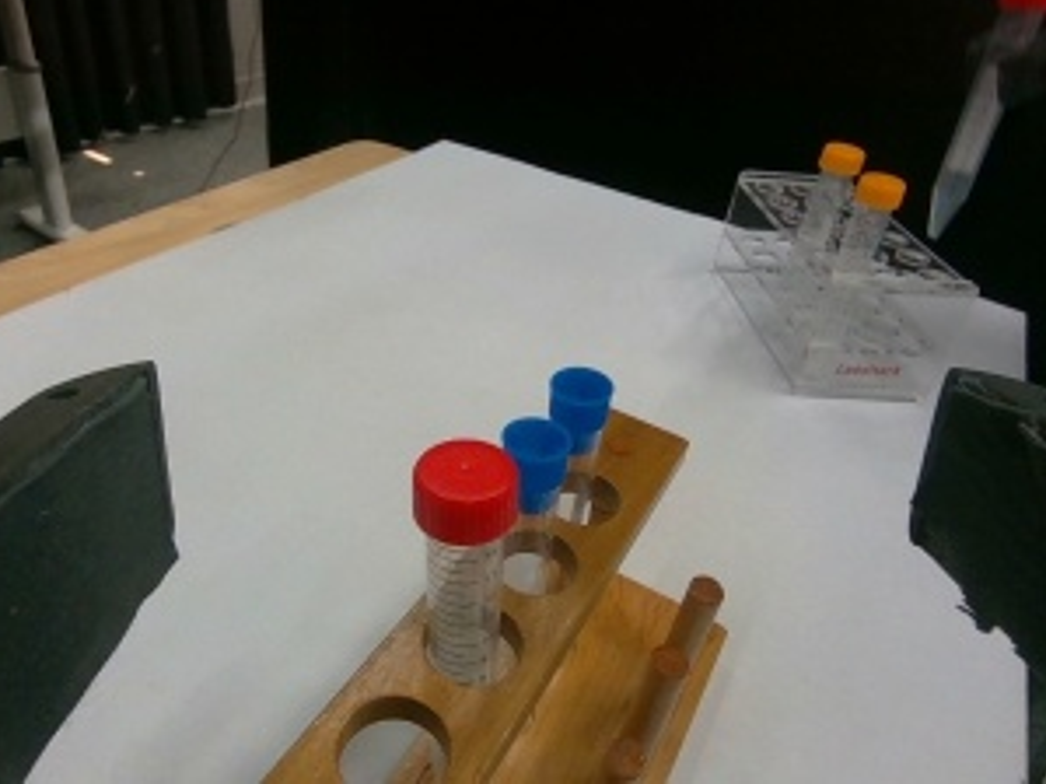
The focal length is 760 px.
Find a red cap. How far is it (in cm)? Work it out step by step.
Pixel: (467, 481)
Edges: (414, 493), (516, 493)
Size in the image = 516 − 414 = 102 px
Physical size ≈ 2.0 cm
Distance = focal length × physical size ÷ size in the image = 760 × 2.0 ÷ 102 = 14.9 cm
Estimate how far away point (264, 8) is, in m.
1.495
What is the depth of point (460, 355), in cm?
42.8
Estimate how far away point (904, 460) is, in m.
0.386
